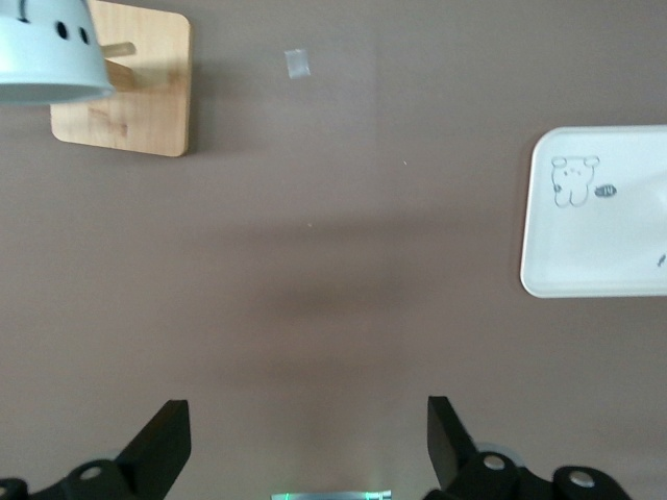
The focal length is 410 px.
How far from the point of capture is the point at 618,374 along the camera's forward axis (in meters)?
0.584

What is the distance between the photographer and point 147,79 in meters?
0.467

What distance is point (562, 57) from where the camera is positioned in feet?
1.546

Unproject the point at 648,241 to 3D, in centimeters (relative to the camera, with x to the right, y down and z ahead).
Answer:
(41.3, -1.8, 52.9)

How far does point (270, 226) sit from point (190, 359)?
23.0 cm

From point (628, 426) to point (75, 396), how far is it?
83.2 centimetres

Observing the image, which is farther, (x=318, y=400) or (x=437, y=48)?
(x=318, y=400)

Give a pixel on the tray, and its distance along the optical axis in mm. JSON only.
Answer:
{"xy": [599, 230], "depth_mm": 526}

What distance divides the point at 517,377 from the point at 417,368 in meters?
0.148

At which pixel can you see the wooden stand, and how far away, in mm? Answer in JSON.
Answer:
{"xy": [137, 94], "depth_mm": 471}

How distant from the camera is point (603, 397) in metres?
0.594

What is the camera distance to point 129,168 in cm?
50.5

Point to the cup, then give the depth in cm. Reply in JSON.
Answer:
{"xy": [47, 47], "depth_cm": 22.2}

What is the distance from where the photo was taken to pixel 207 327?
563mm

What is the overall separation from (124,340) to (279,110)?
0.384 meters

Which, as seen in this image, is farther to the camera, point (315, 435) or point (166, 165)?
point (315, 435)

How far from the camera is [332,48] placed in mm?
469

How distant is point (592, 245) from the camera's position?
1.741 feet

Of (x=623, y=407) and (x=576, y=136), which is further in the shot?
(x=623, y=407)

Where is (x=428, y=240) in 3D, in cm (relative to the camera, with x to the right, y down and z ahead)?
(12.1, -1.9, 53.0)
